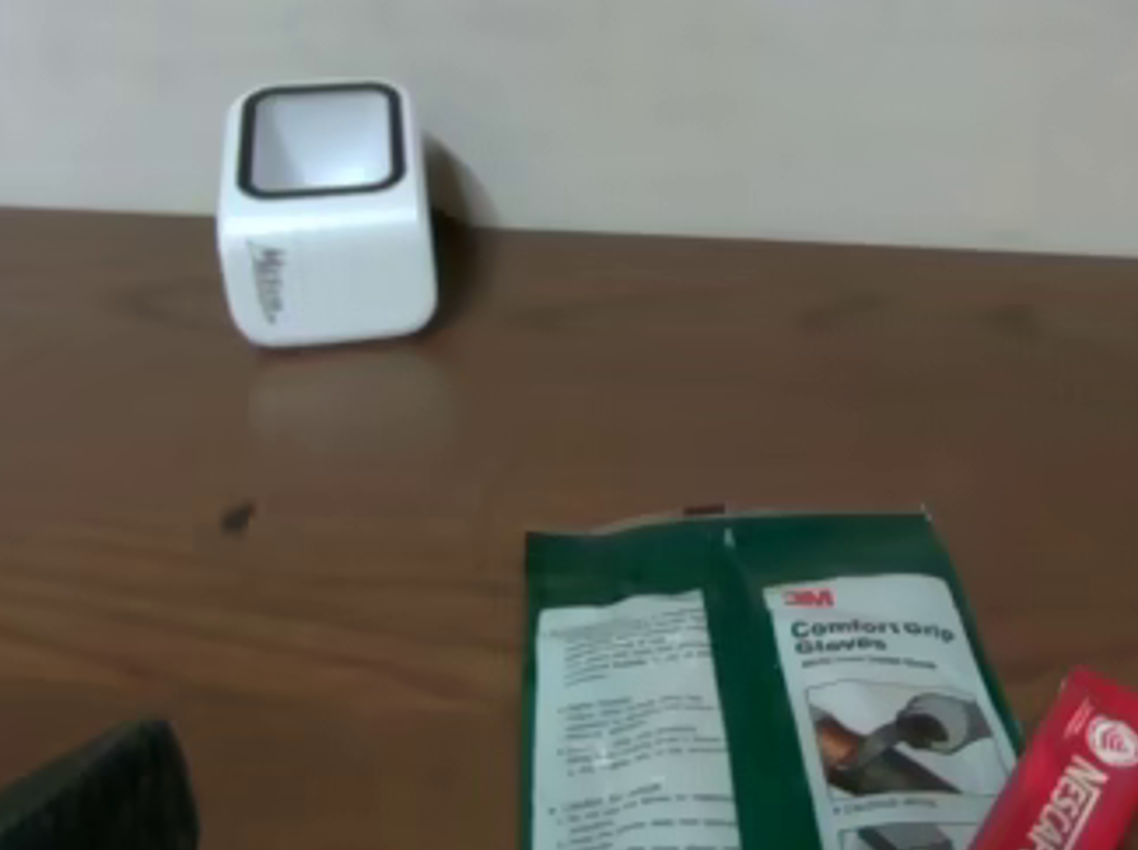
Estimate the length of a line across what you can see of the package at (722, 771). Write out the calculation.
True size ≈ 12.6 cm
Endpoints: (526, 771), (1010, 771)
Apparent size = 1010 - 526 = 484 px
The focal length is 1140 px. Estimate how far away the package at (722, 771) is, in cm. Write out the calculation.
Depth = focal length × true size / apparent size = 1140 × 12.6 / 484 = 29.7 cm
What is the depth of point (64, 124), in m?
0.618
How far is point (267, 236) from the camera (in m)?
0.469
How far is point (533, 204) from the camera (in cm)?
61.8
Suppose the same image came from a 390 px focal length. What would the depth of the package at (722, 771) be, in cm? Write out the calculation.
Depth = focal length × true size / apparent size = 390 × 12.6 / 484 = 10.2 cm
